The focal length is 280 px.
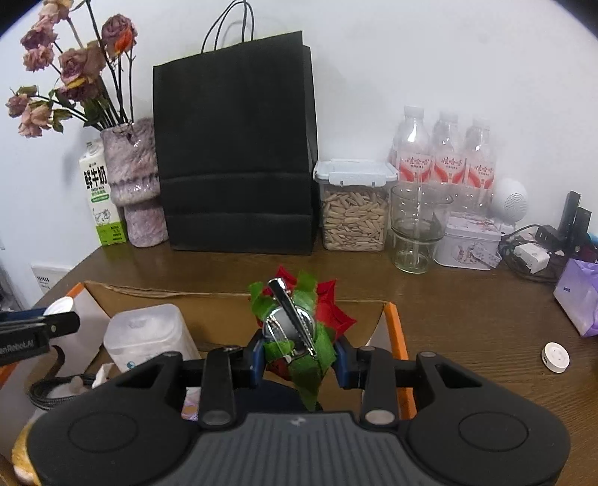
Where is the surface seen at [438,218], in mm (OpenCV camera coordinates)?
(205, -77, 372)

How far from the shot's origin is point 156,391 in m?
0.062

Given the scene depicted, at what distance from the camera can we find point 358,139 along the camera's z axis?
43.6cm

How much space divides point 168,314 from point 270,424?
0.163 metres

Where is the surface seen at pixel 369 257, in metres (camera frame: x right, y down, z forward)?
(0.106, -0.020, 0.419)

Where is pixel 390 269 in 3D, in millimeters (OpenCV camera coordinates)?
(130, -1, 386)

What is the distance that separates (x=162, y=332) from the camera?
0.580 ft

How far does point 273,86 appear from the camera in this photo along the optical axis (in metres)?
0.312

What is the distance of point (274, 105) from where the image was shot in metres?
0.326

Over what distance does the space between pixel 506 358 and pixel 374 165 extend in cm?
33.3

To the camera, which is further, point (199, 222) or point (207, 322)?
point (199, 222)

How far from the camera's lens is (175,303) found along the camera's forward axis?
0.806ft

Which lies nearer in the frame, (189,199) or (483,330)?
(483,330)

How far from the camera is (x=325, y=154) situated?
18.05 inches

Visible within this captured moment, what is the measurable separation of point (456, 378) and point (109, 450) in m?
0.093

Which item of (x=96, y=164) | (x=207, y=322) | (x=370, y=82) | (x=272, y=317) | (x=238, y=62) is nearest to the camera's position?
(x=272, y=317)

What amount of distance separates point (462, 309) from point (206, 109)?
446 mm

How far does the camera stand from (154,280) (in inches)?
15.44

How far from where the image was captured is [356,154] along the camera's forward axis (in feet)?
1.478

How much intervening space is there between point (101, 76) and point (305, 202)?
41.0 cm

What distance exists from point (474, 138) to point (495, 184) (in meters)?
0.091

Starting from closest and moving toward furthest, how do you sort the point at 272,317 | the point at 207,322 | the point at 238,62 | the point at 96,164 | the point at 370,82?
the point at 272,317 → the point at 207,322 → the point at 238,62 → the point at 370,82 → the point at 96,164

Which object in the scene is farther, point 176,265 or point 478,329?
point 176,265
